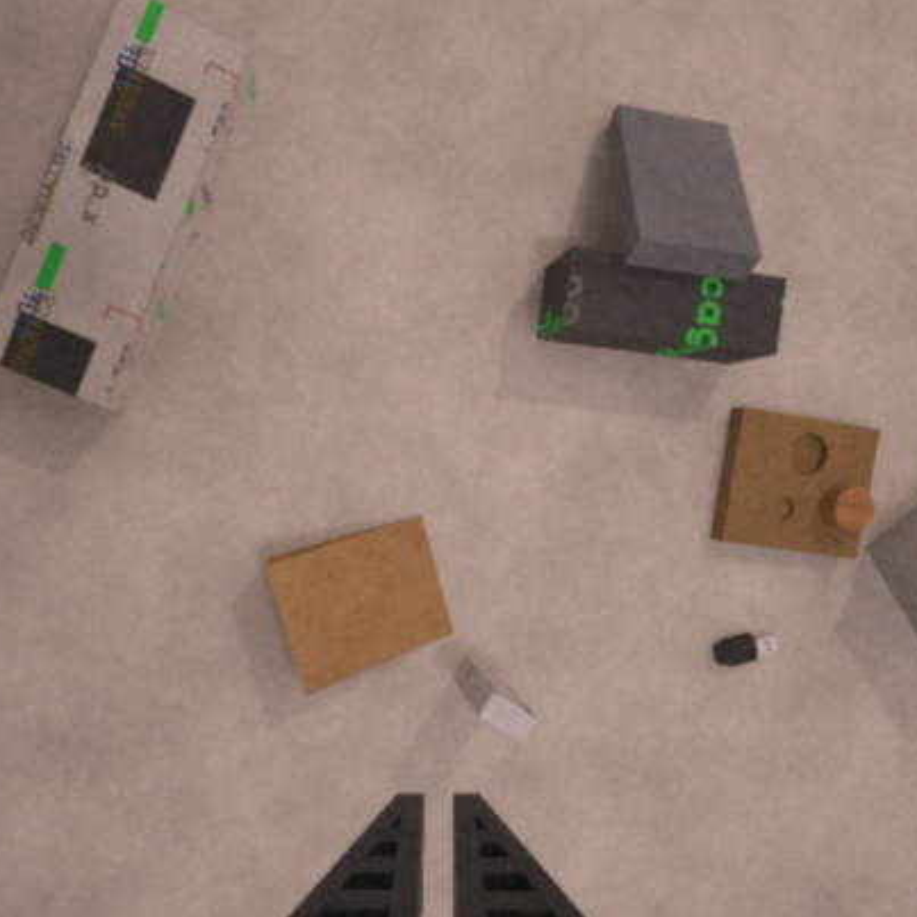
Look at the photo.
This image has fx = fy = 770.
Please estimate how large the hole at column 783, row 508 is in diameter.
Approximately 0.011 meters
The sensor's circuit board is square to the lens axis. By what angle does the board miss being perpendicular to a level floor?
Approximately 79°
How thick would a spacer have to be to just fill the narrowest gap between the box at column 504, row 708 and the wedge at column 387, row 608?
Approximately 0.013 meters
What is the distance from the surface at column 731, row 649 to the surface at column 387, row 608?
Approximately 0.172 meters
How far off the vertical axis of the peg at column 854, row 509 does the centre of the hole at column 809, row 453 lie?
Approximately 0.032 meters
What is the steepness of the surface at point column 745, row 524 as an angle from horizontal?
Approximately 0°
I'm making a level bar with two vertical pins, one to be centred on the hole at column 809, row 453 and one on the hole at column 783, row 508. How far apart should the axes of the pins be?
Approximately 0.030 meters
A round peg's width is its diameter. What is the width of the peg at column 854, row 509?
Approximately 0.021 meters
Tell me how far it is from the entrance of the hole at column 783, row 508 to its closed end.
Approximately 0.004 meters
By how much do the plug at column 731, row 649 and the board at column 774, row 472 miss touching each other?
Approximately 0.043 meters
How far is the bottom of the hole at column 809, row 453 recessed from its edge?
Approximately 0.006 meters
